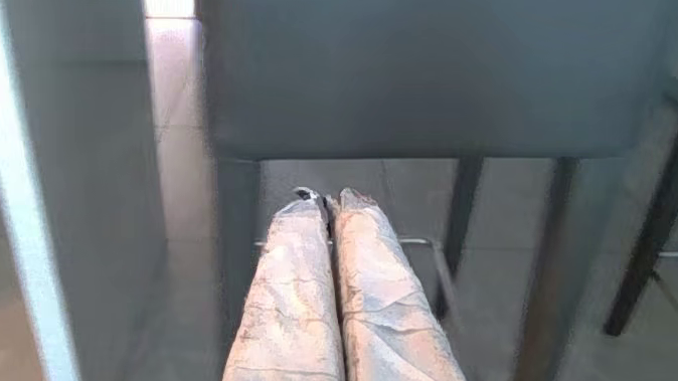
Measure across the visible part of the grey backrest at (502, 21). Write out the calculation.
Real size ≈ 36.4 cm
Edge pixels: (204, 21), (674, 21)
Apparent size = 674 - 204 = 470 px
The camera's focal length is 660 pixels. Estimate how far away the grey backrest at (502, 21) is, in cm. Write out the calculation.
Distance = focal length * real size / apparent size = 660 * 36.4 / 470 = 51.1 cm
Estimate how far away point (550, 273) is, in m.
0.657
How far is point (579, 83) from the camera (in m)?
0.535
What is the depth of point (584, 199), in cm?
60.5
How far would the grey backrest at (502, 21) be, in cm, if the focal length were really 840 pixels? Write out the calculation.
Distance = focal length * real size / apparent size = 840 * 36.4 / 470 = 65.1 cm
